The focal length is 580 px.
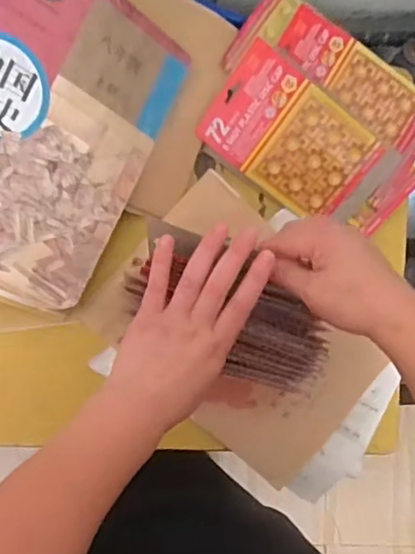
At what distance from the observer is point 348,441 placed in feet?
1.81

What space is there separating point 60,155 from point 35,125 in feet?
0.10

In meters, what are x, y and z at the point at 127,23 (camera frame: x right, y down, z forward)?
(-0.066, -0.206, 0.522)

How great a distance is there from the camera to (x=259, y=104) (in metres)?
0.55

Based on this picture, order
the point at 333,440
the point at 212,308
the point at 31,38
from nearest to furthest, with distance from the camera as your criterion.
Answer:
the point at 212,308 → the point at 31,38 → the point at 333,440

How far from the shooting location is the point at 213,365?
42.7 centimetres

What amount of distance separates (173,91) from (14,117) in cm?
14.1

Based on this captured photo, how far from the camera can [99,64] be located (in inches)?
20.31

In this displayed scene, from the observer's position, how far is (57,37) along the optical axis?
0.50 m

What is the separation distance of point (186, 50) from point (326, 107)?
13.5 cm

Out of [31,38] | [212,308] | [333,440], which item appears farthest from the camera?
[333,440]

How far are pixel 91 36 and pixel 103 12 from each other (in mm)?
22

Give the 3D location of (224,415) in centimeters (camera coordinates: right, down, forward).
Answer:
(1.6, 13.2, 53.6)

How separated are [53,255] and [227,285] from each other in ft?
0.56

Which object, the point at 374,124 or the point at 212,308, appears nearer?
the point at 212,308

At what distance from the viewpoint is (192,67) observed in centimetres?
56.3

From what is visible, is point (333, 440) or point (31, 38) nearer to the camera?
point (31, 38)

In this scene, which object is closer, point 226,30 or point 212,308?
point 212,308

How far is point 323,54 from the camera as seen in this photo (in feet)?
1.89

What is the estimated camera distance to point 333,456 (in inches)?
21.35

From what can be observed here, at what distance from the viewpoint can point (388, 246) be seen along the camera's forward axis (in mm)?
612

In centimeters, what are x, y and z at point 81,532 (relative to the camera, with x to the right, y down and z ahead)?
(-7.3, 14.7, 31.4)

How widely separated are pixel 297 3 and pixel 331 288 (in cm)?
31.9
